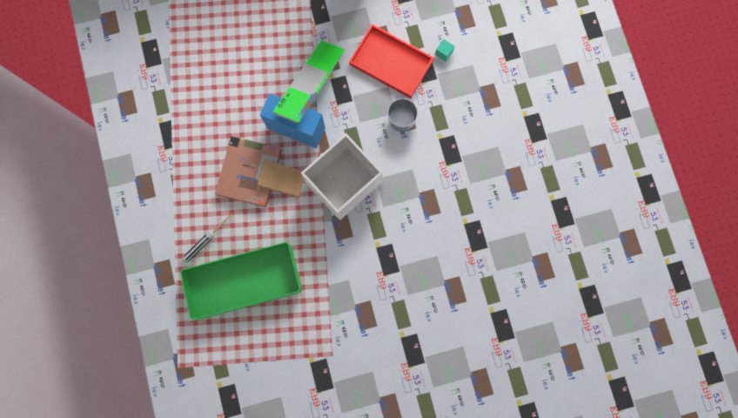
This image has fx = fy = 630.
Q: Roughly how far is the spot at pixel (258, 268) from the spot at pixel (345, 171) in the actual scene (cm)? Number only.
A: 21
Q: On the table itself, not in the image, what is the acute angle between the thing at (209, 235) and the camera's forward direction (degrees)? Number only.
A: 45
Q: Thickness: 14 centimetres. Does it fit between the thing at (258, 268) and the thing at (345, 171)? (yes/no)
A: no
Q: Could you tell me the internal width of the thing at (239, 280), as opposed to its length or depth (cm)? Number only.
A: 8
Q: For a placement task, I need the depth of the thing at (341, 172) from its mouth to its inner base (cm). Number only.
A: 8
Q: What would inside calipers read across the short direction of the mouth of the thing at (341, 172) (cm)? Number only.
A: 8
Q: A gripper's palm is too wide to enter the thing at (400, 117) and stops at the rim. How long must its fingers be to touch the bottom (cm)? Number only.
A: 3
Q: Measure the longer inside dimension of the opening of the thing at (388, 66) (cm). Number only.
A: 12
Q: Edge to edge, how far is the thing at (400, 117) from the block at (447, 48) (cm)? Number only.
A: 11
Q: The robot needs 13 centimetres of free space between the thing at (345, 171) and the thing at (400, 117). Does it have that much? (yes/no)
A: no
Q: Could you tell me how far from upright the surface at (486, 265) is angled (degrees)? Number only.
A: 90
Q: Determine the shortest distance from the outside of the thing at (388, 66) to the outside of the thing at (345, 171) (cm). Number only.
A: 13
